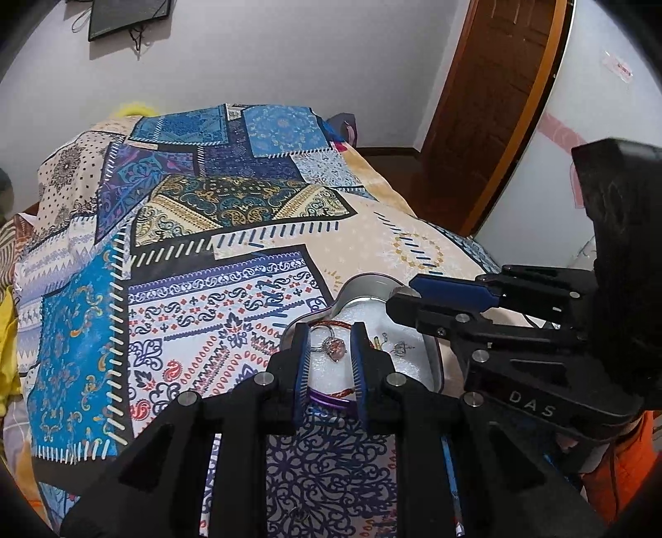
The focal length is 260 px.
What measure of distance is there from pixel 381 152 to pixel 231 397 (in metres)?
2.109

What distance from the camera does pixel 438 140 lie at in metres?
1.757

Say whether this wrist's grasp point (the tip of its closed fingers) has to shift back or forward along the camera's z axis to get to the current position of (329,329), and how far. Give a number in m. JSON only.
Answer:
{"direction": "forward", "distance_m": 0.035}

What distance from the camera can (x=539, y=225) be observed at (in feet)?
2.657

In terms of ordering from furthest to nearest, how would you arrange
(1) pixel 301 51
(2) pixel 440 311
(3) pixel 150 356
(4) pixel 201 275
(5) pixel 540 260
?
(1) pixel 301 51
(5) pixel 540 260
(4) pixel 201 275
(3) pixel 150 356
(2) pixel 440 311

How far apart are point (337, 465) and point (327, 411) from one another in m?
0.037

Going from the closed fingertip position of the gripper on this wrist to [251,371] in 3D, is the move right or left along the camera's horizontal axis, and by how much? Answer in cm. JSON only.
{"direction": "left", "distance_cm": 5.5}

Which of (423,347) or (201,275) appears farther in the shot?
(201,275)

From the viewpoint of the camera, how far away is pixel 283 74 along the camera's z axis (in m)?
1.059

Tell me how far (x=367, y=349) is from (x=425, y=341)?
7.3 cm

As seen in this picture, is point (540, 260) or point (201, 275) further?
point (540, 260)

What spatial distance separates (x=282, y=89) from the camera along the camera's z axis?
1134 mm

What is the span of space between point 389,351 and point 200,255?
173mm

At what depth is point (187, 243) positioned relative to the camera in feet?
0.673

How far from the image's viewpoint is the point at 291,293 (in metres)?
0.206

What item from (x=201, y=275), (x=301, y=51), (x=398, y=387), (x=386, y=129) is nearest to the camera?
(x=398, y=387)

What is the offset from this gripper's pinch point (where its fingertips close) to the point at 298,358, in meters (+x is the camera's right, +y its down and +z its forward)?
(-0.012, 0.000, -0.039)

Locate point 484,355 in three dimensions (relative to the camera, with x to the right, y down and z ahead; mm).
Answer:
(58, 33, 79)

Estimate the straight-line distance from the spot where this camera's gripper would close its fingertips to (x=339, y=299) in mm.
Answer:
44

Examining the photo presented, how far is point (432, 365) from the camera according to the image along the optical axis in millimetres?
139

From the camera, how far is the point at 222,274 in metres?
0.201

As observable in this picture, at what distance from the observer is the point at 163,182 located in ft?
0.825

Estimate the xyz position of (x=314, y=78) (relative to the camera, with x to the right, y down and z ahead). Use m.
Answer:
(-0.098, -1.081, 1.161)

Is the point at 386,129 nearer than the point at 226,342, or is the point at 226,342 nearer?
the point at 226,342

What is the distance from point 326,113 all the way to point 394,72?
593 mm

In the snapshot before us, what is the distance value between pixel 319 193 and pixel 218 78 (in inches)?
45.94

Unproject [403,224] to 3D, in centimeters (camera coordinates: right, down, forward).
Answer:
(8.4, -5.0, 28.6)
